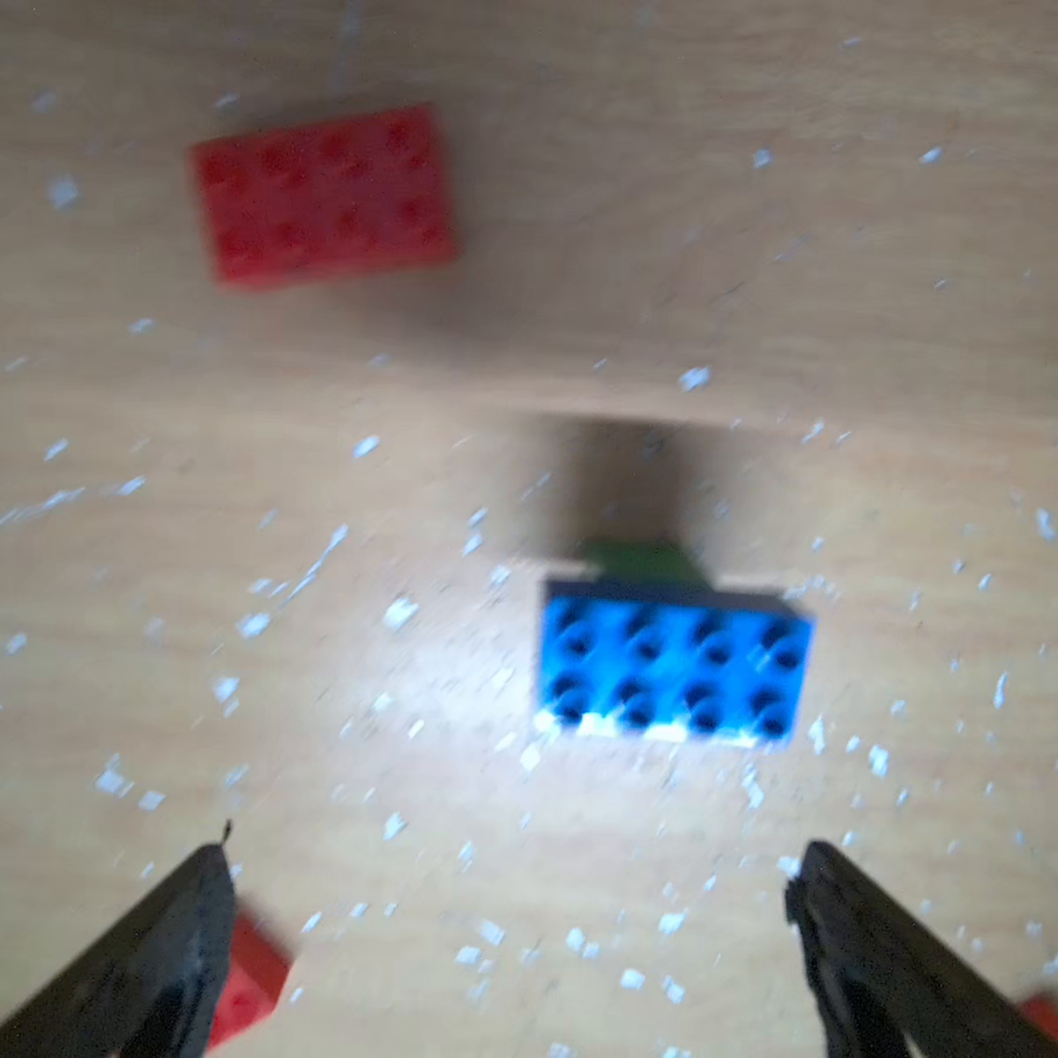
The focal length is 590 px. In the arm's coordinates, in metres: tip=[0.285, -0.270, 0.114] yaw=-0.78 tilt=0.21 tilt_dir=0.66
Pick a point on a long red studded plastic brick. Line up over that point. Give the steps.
Long red studded plastic brick: pixel (324, 200)
Spot straight below the gripper: (490, 615)
Gap right in the picture ~ -0.042 m
Gap up in the picture ~ 0.112 m
Picture right, in the arm's axes = (cos(yaw), sin(yaw)) = (cos(-0.78), sin(-0.78)) = (0.711, -0.703)
Picture up, in the arm's axes = (-sin(yaw), cos(yaw)) = (0.703, 0.711)
Move = gap right * picture right + gap up * picture up = -0.042 * (0.711, -0.703) + 0.112 * (0.703, 0.711) = (0.049, 0.109) m
Goal = tip + move = (0.285, -0.270) + (0.049, 0.109) = (0.334, -0.161) m
Length of the move = sqrt(0.049**2 + 0.109**2) = 0.120 m
Lined up before moving (within 0.02 m)? 0.120 >= 0.02, so no
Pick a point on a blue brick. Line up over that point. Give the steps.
Blue brick: pixel (670, 663)
Spot straight below the gripper: (490, 615)
Gap right in the picture ~ 0.040 m
Gap up in the picture ~ 0.014 m (measured parallel to the ground, though from here the point appears below the landing spot)
Picture right, in the arm's axes = (cos(yaw), sin(yaw)) = (cos(-0.78), sin(-0.78)) = (0.711, -0.703)
Picture up, in the arm's axes = (-sin(yaw), cos(yaw)) = (0.703, 0.711)
Move = gap right * picture right + gap up * picture up = 0.040 * (0.711, -0.703) + 0.014 * (0.703, 0.711) = (0.038, -0.018) m
Goal = tip + move = (0.285, -0.270) + (0.038, -0.018) = (0.323, -0.288) m
Length of the move = sqrt(0.038**2 + (-0.018)**2) = 0.042 m
Lined up before moving (within 0.02 m)? 0.042 >= 0.02, so no
